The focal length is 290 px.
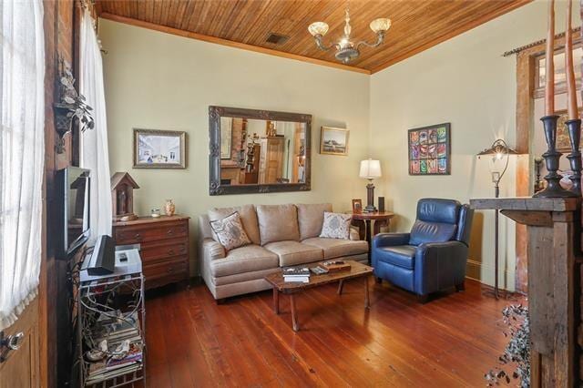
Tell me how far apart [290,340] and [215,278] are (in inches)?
42.6

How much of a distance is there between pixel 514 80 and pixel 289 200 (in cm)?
316

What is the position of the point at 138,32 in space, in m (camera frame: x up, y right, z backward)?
(1.95, -1.84, -3.54)

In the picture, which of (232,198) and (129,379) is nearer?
(129,379)

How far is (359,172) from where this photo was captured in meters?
5.11

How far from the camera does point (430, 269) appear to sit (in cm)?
306

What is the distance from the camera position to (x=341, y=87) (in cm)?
497

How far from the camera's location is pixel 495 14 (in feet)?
11.1

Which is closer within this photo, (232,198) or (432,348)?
(432,348)

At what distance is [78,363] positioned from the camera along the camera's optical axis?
1.74 m

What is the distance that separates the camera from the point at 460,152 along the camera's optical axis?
12.6 feet

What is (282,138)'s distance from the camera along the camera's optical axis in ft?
14.7

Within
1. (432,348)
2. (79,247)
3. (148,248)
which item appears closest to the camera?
(79,247)

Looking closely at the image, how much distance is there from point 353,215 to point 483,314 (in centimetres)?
200

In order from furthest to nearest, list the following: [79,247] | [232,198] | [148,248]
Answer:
[232,198] > [148,248] > [79,247]

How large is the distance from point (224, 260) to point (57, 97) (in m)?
2.04

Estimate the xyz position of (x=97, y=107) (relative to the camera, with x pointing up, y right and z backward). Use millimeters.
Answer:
(802, -1784, -2707)

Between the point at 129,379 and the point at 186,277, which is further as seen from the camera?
the point at 186,277

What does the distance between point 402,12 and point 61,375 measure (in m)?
4.42

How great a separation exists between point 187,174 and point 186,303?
5.27ft

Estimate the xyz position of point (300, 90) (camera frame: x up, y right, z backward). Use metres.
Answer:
(1.62, 0.14, -4.61)

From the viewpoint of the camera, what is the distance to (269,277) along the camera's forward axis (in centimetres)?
287

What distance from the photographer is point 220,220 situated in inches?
143
